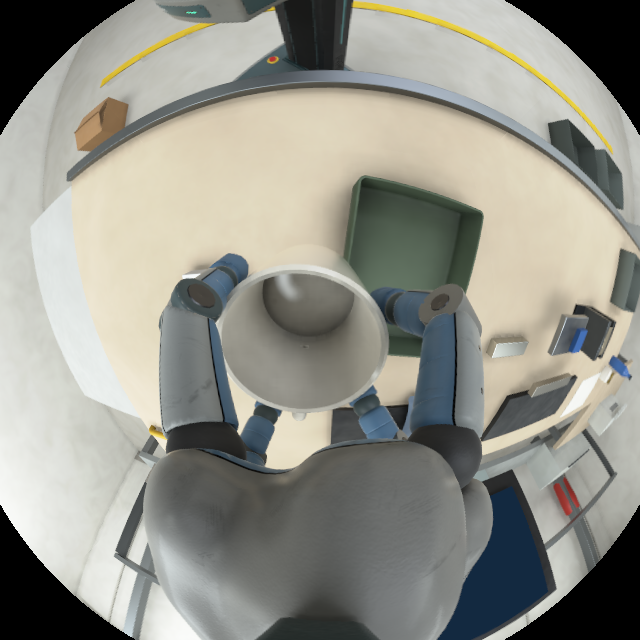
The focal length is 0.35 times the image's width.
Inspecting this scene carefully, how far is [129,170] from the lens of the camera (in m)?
0.266

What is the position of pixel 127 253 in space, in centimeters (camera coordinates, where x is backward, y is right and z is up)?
(-34.5, -42.4, 14.7)

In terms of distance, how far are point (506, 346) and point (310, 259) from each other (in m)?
0.534

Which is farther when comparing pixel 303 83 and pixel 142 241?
pixel 142 241

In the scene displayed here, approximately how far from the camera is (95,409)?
66.34 inches

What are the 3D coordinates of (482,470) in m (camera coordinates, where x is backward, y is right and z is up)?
(-1.183, 1.337, -1.238)

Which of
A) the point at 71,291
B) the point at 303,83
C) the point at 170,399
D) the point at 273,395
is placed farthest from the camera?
the point at 71,291

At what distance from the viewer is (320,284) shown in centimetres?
18.0

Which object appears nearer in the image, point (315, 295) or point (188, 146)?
point (315, 295)

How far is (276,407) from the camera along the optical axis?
126 millimetres

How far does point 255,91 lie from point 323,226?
0.281 m

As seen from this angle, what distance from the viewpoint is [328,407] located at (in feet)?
0.414

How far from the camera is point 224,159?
28.0 centimetres

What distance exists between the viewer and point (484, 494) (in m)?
0.036

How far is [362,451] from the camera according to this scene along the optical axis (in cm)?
3.0

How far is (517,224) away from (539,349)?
397 mm

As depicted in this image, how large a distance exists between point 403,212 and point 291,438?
606 mm

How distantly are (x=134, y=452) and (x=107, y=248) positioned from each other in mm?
3848

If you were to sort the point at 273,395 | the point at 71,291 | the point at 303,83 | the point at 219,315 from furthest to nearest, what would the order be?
the point at 71,291
the point at 303,83
the point at 273,395
the point at 219,315

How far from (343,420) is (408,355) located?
25.9 centimetres

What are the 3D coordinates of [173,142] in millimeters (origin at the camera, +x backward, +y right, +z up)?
(-254, -272, 330)

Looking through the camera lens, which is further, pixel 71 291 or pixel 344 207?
pixel 71 291

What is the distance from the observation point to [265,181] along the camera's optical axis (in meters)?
0.301
